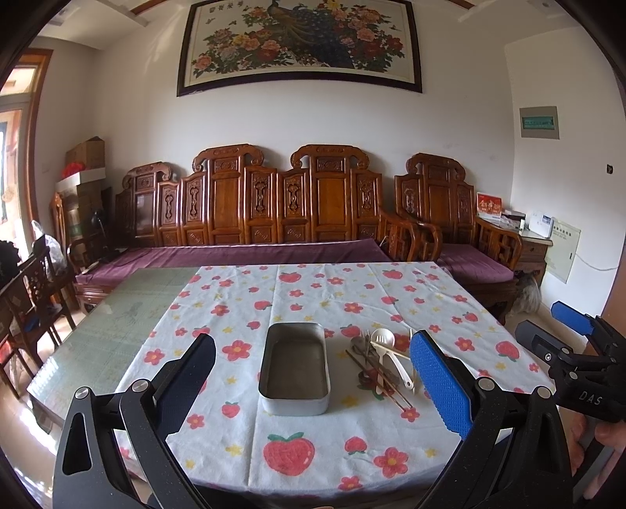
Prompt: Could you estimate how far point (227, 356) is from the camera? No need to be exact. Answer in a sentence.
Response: The range from the camera to point (227, 356) is 49 centimetres.

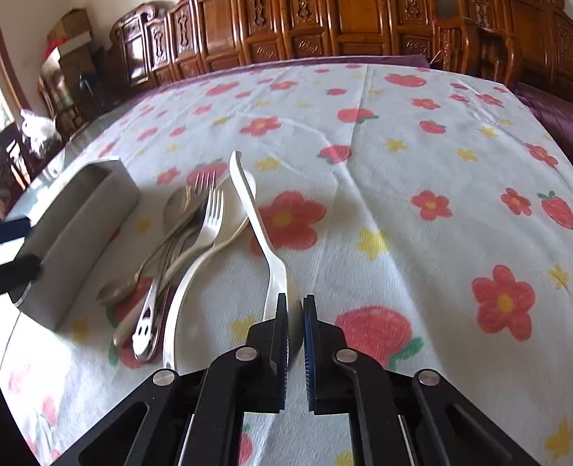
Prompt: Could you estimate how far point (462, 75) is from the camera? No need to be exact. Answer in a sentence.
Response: The range from the camera to point (462, 75) is 40 centimetres.

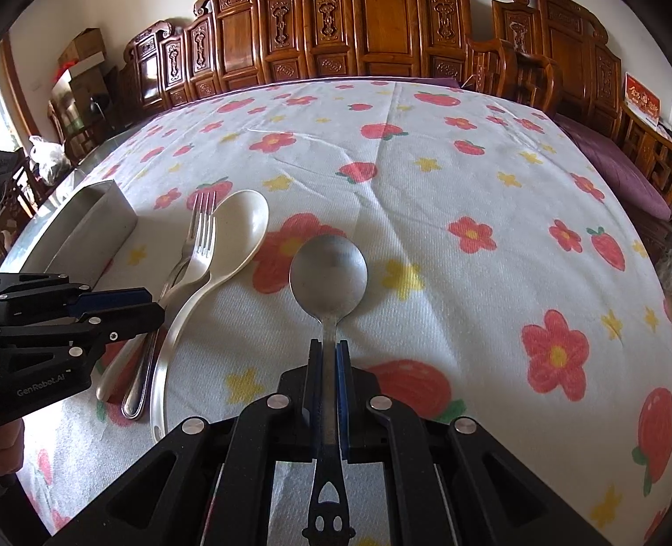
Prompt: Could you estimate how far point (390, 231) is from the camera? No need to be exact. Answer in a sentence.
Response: The range from the camera to point (390, 231) is 18 centimetres.

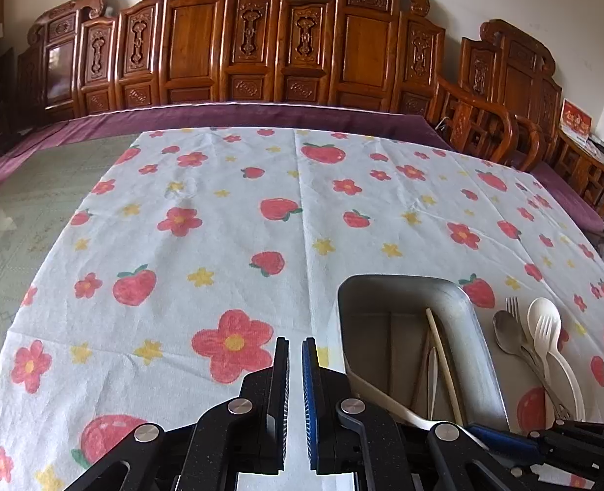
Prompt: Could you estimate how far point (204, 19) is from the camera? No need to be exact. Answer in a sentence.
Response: The range from the camera to point (204, 19) is 93 centimetres.

